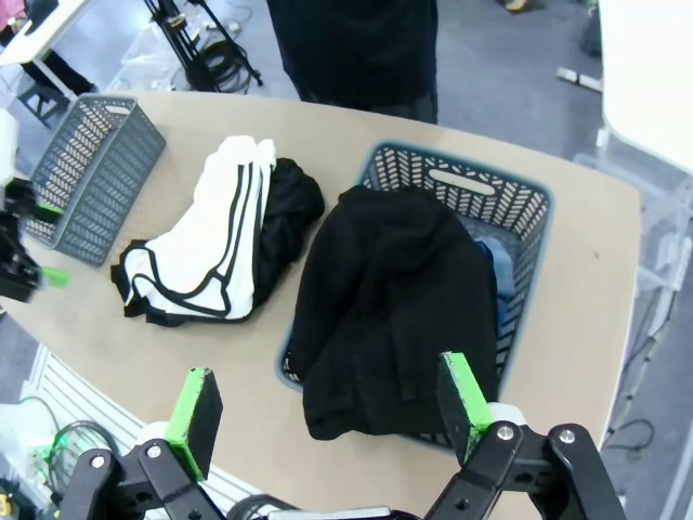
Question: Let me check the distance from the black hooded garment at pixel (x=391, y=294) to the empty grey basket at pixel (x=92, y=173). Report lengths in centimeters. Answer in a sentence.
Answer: As the crow flies, the black hooded garment at pixel (x=391, y=294) to the empty grey basket at pixel (x=92, y=173) is 52.4 centimeters.

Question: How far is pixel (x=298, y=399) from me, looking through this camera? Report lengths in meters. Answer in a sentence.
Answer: From where the picture was taken, pixel (x=298, y=399) is about 0.502 meters away.

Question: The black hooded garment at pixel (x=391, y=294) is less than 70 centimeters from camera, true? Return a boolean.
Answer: True

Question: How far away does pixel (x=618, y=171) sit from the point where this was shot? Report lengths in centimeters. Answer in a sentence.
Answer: The distance between the lens and pixel (x=618, y=171) is 133.9 centimeters.

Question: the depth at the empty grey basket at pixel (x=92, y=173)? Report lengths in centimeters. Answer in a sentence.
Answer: Relative to the camera, the empty grey basket at pixel (x=92, y=173) sits at a depth of 53.8 centimeters.

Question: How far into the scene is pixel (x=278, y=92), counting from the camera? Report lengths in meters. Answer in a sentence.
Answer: Looking through the camera, pixel (x=278, y=92) is about 1.805 meters away.

